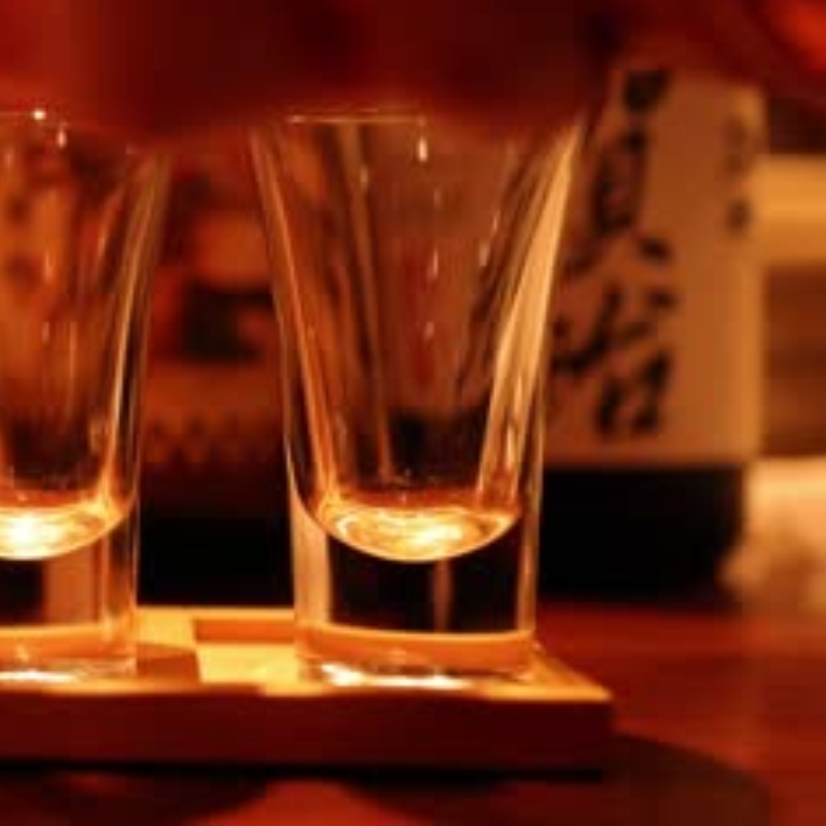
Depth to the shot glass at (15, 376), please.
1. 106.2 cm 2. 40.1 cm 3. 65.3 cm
2
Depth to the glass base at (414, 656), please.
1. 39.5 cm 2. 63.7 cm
1
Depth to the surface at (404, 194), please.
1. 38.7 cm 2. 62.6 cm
1
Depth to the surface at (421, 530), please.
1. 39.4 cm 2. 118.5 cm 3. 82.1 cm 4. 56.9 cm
1
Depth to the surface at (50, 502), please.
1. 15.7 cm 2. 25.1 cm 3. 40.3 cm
3
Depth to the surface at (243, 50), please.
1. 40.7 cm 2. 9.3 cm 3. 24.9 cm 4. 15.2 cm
3
